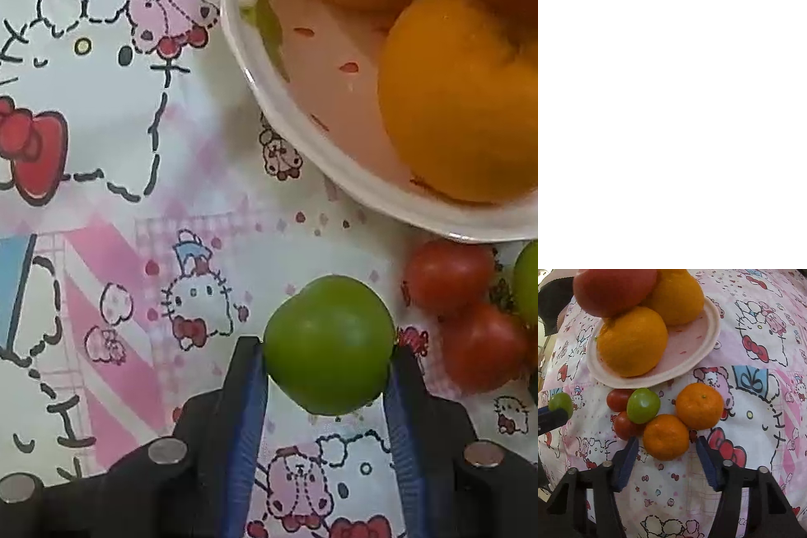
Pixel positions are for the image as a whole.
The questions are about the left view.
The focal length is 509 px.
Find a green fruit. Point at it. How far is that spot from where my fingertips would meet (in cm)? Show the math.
Where the fingertips would meet: at (322, 359), depth: about 13.1 cm
Green fruit: at (330, 344), depth: about 10.8 cm
Forward = object depth - fingertip depth = 10.8 - 13.1 = -2.3 cm
Right of the fingertips: about 0.2 cm
Down from the fingertips: about -1.0 cm
Total distance = sqrt(forward^2 + right^2 + down^2) = sqrt((-2.3)^2 + 0.2^2 + (-1.0)^2) = 2.5 cm
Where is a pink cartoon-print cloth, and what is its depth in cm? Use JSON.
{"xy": [7, 163], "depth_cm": 14.9}
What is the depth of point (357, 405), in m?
0.113
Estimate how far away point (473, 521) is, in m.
0.067
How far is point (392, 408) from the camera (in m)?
0.104
